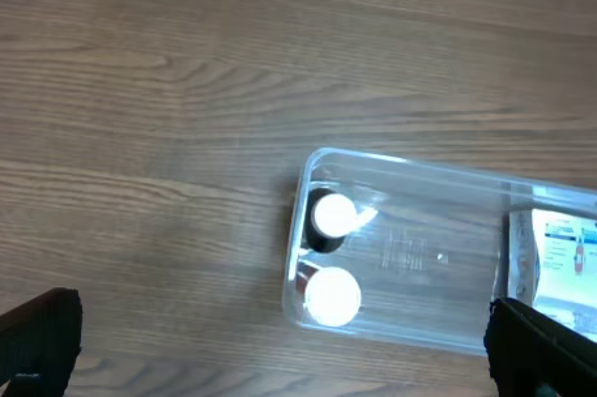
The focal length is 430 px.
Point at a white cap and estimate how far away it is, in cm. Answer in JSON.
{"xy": [331, 291], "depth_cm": 25.6}
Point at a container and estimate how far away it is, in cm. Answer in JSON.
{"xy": [418, 255], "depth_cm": 40.9}
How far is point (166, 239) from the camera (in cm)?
38.9
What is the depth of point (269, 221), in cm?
40.1
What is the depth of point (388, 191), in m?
0.415
